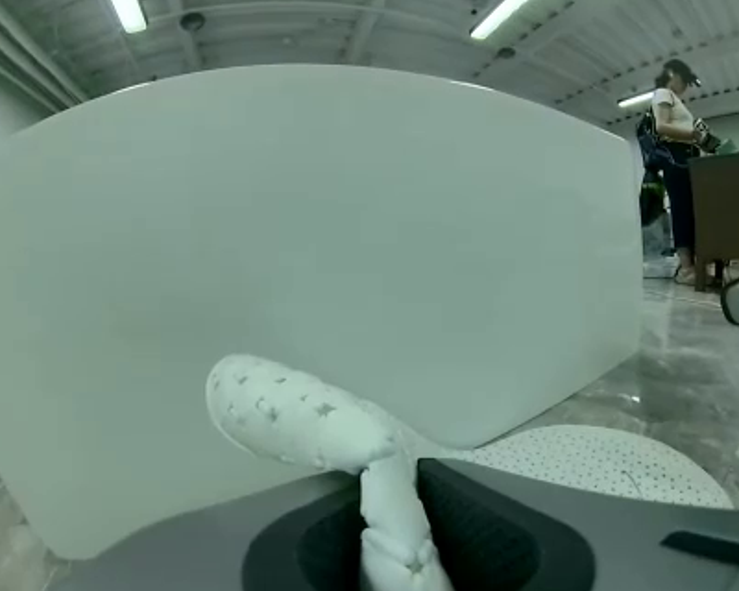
Q1. So how far is the surface at (228,220) from the surface at (311,318)? Use cm. Roughly is fine. Spell it out.
A1. Fourteen centimetres

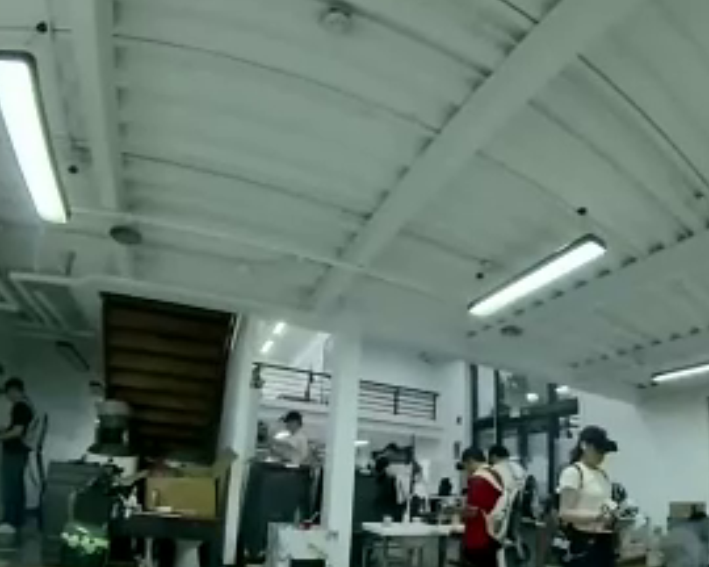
Q2. So how far is the surface at (132,405) from the surface at (61,521)? Use cm. Roughly is fine. Spell it out.
A2. One hundred eighty-two centimetres

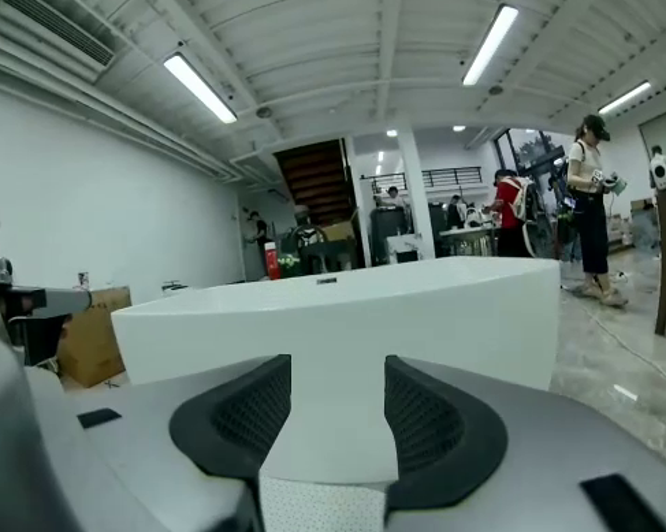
Q3. So how far is the surface at (197,189) from the surface at (389,222)? Use cm. Roughly is fine. Spell it out.
A3. Three hundred thirty-one centimetres

